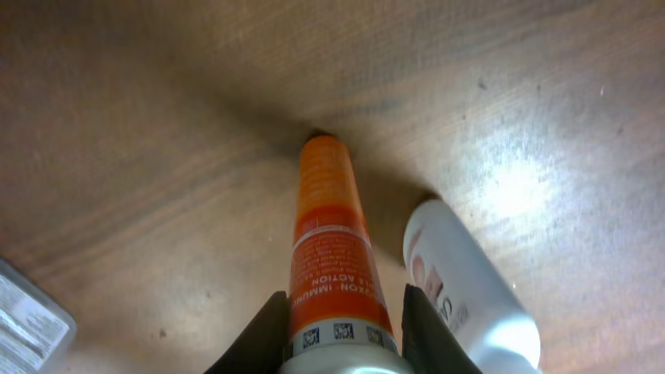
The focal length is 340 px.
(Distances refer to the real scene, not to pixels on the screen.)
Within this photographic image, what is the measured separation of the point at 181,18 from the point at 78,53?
53 millimetres

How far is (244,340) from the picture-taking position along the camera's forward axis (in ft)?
0.22

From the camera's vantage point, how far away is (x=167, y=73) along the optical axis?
0.537ft

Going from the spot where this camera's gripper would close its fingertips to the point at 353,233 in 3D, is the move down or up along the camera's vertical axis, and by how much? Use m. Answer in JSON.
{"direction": "up", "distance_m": 0.020}

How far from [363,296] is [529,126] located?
15.6 centimetres

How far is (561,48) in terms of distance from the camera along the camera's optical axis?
6.50 inches

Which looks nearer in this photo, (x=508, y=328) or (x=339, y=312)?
(x=339, y=312)

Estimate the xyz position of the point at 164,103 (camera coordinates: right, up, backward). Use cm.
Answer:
(-8.4, 4.2, -17.0)

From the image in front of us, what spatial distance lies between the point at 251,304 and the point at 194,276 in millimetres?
44

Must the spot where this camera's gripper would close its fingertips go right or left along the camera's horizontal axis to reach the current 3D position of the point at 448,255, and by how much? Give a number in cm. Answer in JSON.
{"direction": "right", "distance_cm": 5.6}

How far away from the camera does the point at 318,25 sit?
0.16m

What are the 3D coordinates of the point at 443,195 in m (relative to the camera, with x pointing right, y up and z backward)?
(0.068, -0.006, -0.202)

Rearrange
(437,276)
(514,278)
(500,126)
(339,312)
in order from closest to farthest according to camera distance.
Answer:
(339,312)
(437,276)
(500,126)
(514,278)

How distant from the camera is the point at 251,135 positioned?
0.589 feet

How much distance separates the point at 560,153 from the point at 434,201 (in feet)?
0.25

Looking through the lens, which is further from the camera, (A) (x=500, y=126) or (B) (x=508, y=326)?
(A) (x=500, y=126)

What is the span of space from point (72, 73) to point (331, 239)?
0.513 ft

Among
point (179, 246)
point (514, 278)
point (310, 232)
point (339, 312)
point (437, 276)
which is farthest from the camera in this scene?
point (514, 278)

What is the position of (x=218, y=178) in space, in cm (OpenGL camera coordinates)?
(-6.3, 0.4, -19.0)

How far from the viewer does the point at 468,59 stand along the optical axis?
16.6cm

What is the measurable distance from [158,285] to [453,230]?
19.1 centimetres

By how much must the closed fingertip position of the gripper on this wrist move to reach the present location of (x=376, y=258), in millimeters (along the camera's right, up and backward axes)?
(31, -13, -128)

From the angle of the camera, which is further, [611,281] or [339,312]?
[611,281]

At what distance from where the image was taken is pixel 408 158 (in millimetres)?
189

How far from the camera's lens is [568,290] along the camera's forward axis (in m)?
0.24

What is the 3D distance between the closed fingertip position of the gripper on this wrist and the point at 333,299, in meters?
0.02

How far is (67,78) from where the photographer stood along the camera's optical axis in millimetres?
163
